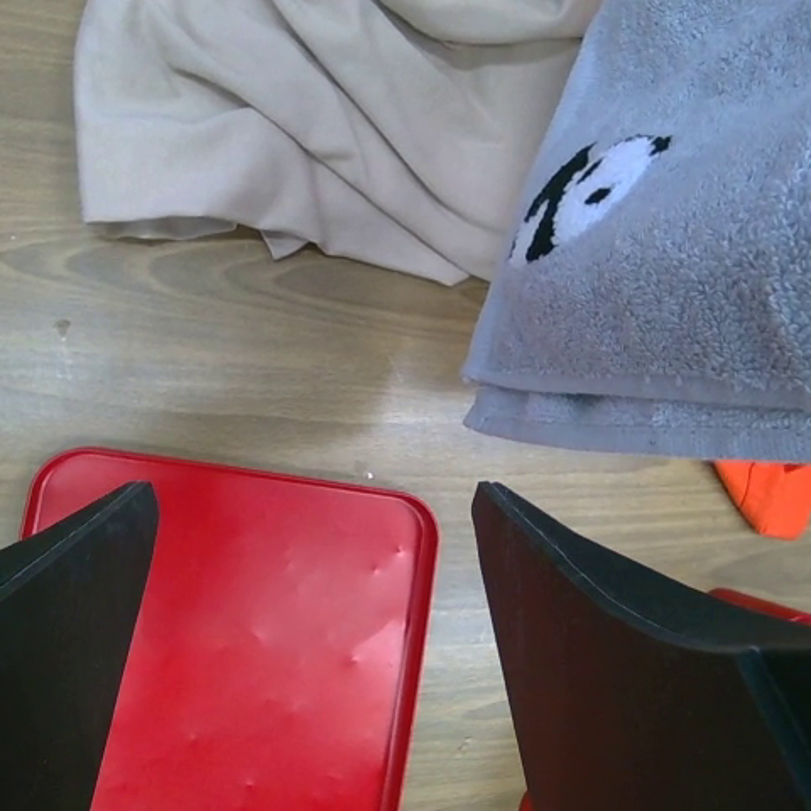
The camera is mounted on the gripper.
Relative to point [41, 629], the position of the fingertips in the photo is higher.
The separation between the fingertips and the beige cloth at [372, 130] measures 8.4 inches.
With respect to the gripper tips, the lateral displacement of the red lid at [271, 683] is 1.0 inches to the left.
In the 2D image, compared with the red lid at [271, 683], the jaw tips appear higher.
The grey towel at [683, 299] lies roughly 3.5 inches from the fingertips.
